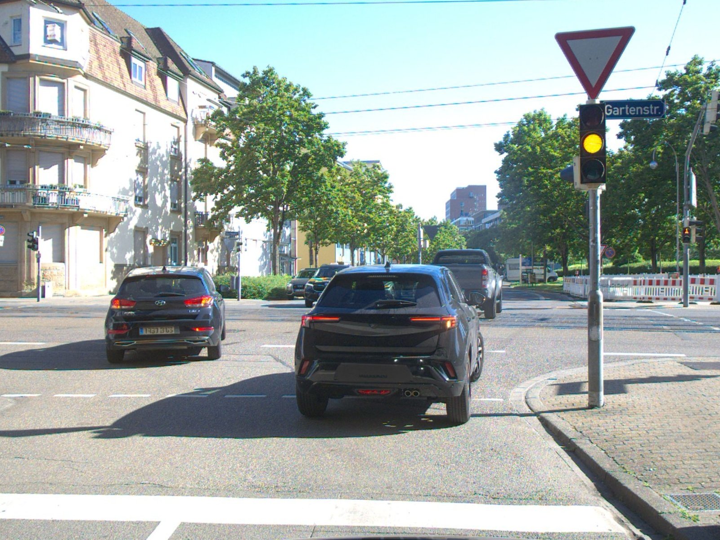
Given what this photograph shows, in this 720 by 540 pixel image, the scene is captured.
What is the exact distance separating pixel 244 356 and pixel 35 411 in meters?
4.47

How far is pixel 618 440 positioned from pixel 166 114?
44.4 metres

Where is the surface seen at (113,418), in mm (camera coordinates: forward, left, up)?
(7668, 2569, -1477)

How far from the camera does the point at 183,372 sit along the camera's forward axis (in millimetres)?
10919

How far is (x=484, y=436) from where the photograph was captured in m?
6.75

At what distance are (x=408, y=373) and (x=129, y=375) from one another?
17.9 ft

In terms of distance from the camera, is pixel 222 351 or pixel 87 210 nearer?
pixel 222 351

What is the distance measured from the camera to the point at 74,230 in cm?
3748

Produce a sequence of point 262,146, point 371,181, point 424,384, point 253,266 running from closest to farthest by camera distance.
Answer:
point 424,384 < point 262,146 < point 253,266 < point 371,181

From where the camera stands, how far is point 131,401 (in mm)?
8616

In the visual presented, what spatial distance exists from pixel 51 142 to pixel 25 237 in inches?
182

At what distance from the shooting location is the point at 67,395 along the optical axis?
9.18 m

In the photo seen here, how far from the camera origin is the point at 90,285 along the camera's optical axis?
38.8 m

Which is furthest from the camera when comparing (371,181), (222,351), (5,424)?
(371,181)

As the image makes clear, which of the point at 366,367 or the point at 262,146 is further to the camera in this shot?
the point at 262,146

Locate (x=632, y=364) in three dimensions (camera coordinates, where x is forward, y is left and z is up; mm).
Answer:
(11114, -4212, -1387)

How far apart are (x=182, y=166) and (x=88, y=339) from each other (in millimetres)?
34876

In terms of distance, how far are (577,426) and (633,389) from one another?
229cm

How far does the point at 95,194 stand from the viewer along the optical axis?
3917cm

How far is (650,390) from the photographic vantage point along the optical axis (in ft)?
28.4

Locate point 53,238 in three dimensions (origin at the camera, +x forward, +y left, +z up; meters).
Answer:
(37.09, 15.42, 1.53)

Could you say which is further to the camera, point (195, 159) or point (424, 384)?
point (195, 159)

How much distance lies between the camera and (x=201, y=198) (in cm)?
4395
